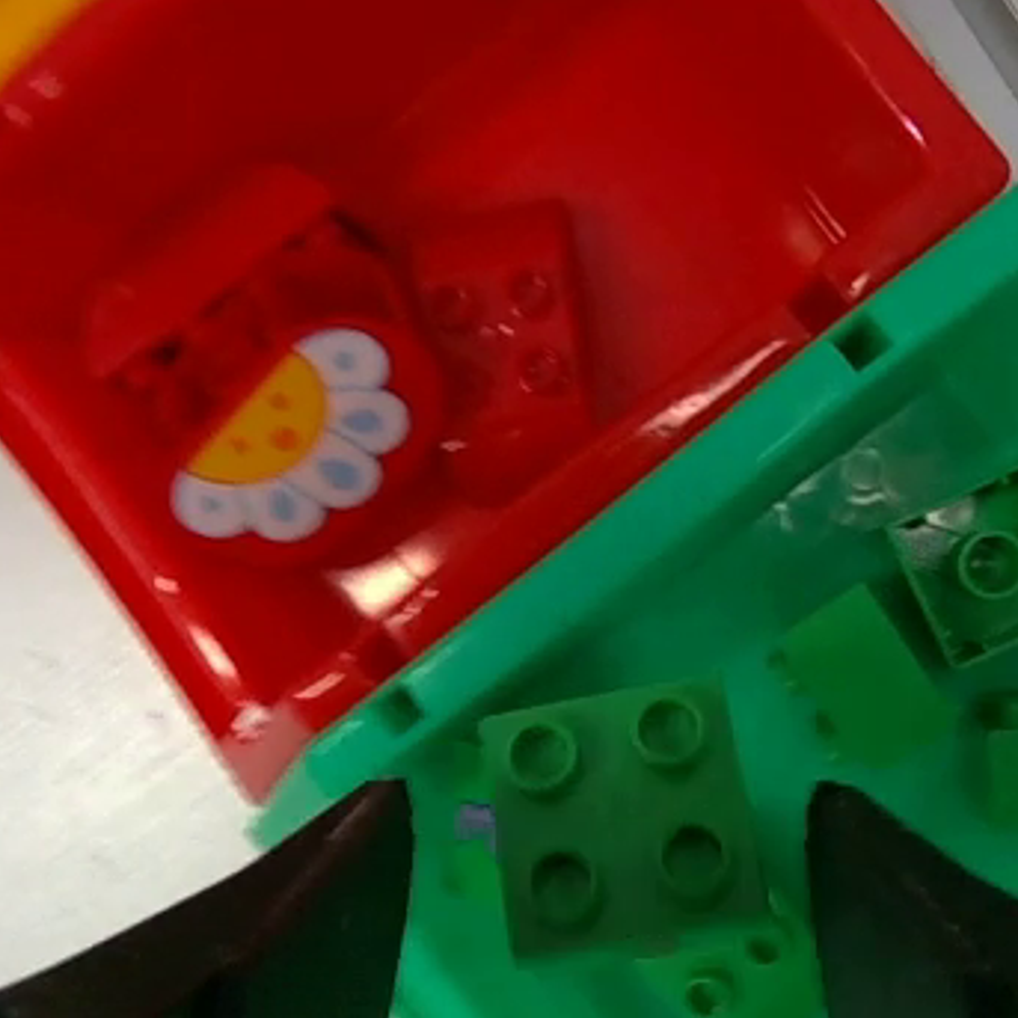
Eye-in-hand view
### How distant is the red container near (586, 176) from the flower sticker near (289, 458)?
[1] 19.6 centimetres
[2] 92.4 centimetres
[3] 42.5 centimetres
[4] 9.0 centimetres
[4]

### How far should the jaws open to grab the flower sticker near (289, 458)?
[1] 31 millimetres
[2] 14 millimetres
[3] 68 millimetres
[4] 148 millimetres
[1]

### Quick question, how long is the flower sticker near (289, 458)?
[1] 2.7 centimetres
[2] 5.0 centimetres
[2]

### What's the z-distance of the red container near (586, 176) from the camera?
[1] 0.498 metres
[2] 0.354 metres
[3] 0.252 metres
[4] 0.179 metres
[3]

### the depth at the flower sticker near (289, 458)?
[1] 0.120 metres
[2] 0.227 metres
[2]

